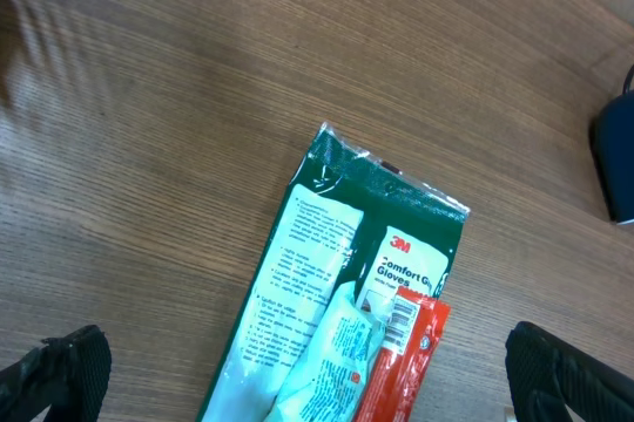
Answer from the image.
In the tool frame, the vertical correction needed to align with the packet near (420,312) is 8.7 centimeters down.
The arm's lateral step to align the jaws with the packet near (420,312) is 7.0 centimeters to the right.
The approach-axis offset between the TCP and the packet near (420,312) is 11.3 centimeters.
